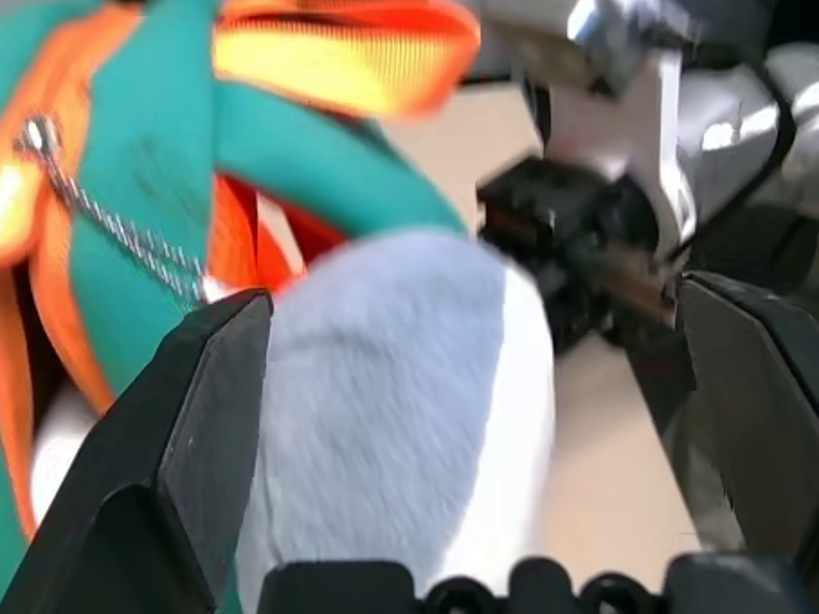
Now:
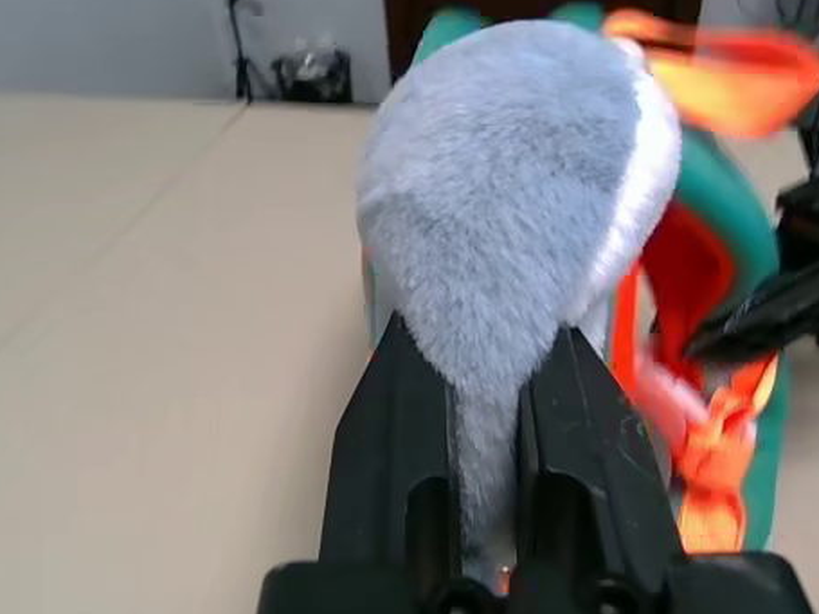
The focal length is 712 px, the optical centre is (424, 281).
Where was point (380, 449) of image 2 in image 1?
on the gripper
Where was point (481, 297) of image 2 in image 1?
moved
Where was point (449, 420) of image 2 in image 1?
on the gripper
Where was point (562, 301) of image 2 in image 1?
moved
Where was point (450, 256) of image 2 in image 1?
moved
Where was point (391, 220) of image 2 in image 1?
moved
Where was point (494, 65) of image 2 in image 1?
moved
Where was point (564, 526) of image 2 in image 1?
on the gripper
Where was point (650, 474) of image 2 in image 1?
on the gripper
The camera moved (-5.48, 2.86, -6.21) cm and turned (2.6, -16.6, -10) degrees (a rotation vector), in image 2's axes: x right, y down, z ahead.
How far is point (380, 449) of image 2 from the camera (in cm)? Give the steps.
Same point in image 1: it moves with the camera, so can't triangulate
Depth by eye ≈ 10.0 cm
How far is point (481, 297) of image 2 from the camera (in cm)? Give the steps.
Same point in image 1: it moved, so can't triangulate
Depth by eye ≈ 11.7 cm
